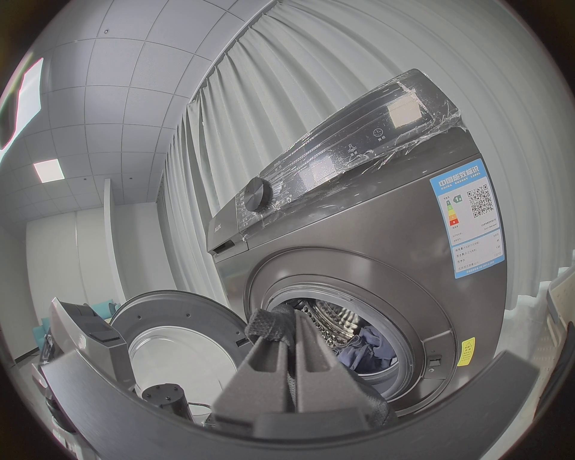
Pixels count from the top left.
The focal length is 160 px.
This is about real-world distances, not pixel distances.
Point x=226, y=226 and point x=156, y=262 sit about 3.788 m from each other.
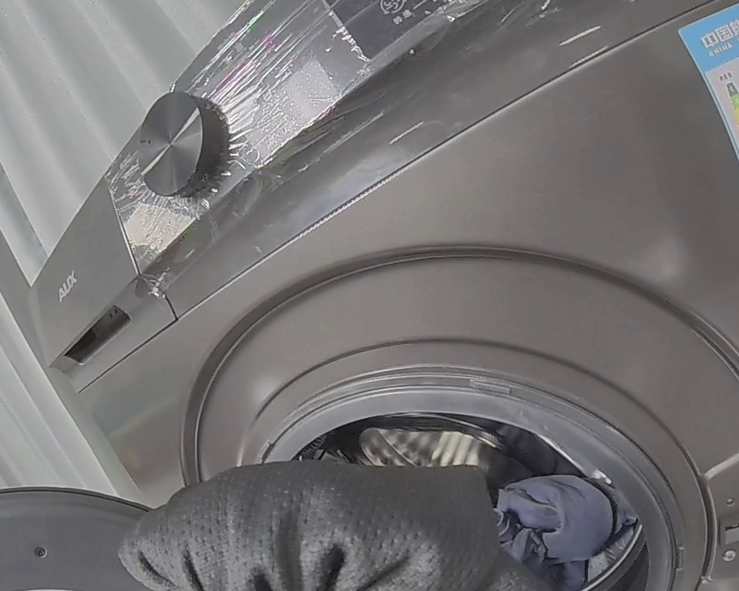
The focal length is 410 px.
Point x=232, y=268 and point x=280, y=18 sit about 0.136 m from each other.
